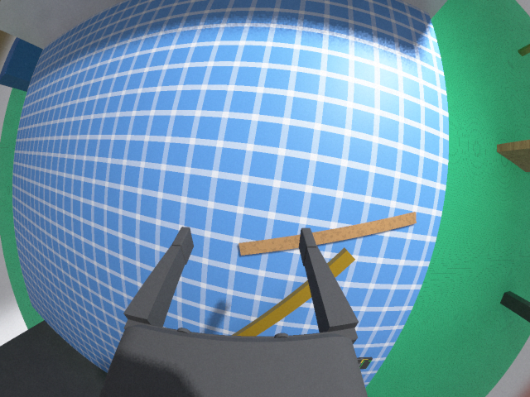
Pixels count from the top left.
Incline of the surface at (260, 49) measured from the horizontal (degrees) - 0 degrees
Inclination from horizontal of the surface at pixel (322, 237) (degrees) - 0 degrees
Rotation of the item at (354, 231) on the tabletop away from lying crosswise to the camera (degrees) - 9 degrees
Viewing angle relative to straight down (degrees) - 7 degrees
